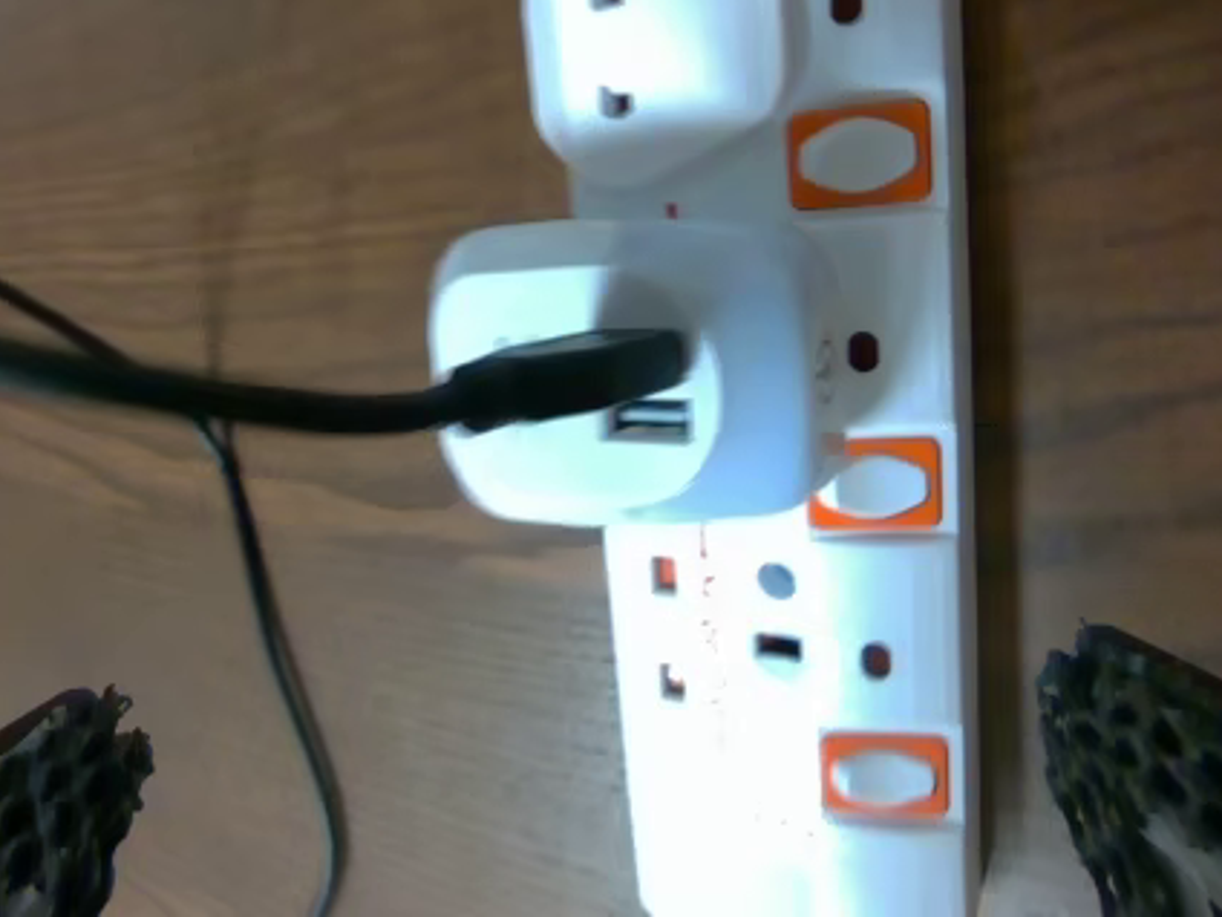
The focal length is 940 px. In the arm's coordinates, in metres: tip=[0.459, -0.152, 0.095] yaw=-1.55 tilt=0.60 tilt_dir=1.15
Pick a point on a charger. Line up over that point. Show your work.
Charger: pixel (713, 451)
Where the gripper would land: (800, 522)
Gap right in the image ≈ -0.003 m
Gap up in the image ≈ 0.019 m
Image right, in the arm's axes = (cos(yaw), sin(yaw)) = (cos(-1.55), sin(-1.55)) = (0.021, -1.000)
Image up, in the arm's axes = (-sin(yaw), cos(yaw)) = (1.000, 0.021)
Move = gap right × image right + gap up × image up = -0.003 × (0.021, -1.000) + 0.019 × (1.000, 0.021) = (0.019, 0.003) m
Goal = tip + move = (0.459, -0.152) + (0.019, 0.003) = (0.478, -0.149) m
Distance to move = √(0.019² + 0.003²) = 0.019 m
Lined up before the move (within 0.02 m)? 0.019 < 0.02, so yes
